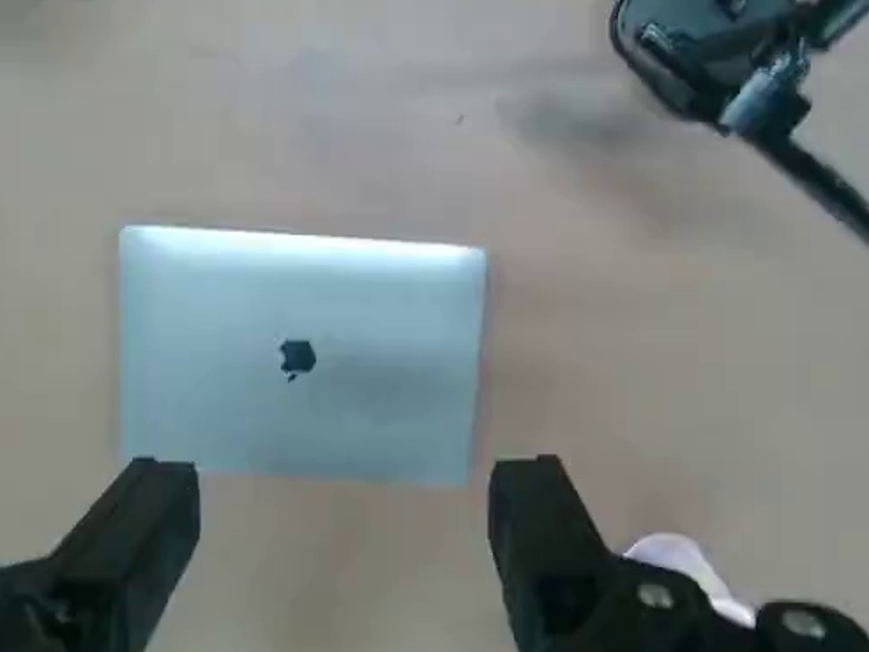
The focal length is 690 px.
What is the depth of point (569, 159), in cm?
56.1
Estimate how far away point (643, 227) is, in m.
0.569
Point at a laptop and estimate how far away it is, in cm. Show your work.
Pixel: (283, 354)
Opposite edges: (121, 345), (477, 366)
Size in the image = √((477 − 121)² + (366 − 345)²) = 357 px
Physical size ≈ 30.3 cm
Distance = focal length × physical size ÷ size in the image = 690 × 30.3 ÷ 357 = 58.6 cm
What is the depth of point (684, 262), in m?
0.574
